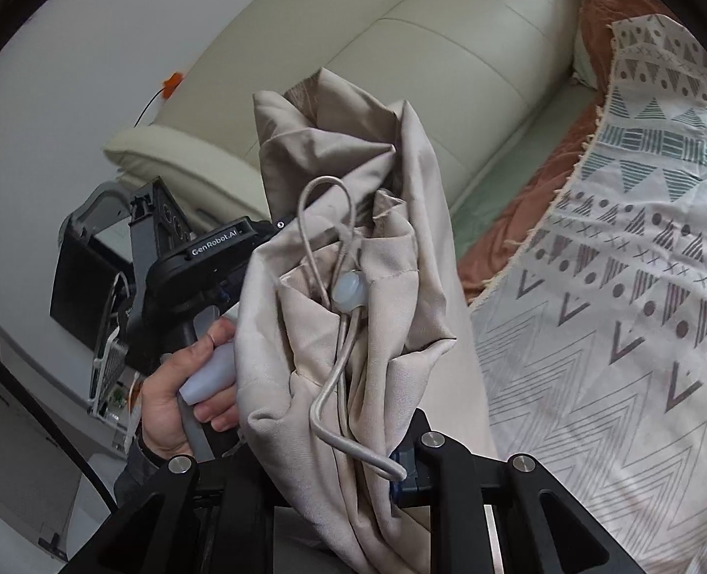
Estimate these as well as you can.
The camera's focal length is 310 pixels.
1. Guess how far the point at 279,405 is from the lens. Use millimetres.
68 millimetres from the camera.
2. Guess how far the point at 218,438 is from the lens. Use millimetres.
148 millimetres from the camera.
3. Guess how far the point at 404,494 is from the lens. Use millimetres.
67 millimetres from the camera.
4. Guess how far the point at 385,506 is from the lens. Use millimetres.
70 millimetres from the camera.
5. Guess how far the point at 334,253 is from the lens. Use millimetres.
97 millimetres from the camera.
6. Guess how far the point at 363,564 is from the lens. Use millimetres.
70 millimetres from the camera.
